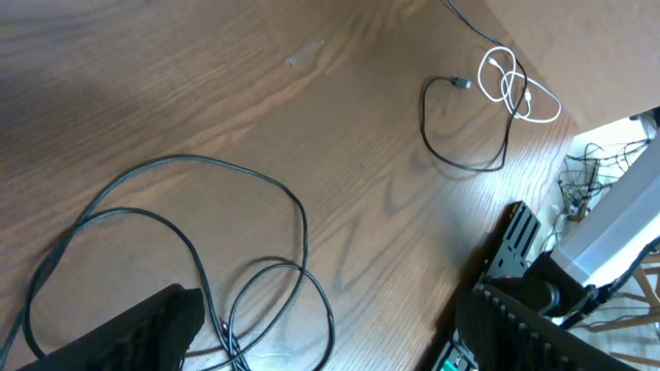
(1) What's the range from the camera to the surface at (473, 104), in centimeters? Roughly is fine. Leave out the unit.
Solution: 64
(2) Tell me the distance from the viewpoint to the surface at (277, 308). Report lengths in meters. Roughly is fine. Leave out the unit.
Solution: 0.39
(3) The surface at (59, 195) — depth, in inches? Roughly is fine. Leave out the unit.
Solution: 13
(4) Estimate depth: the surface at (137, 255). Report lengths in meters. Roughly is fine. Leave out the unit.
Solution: 0.34
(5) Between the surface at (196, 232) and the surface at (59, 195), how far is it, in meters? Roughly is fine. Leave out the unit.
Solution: 0.13
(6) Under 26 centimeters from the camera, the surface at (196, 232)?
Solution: No.
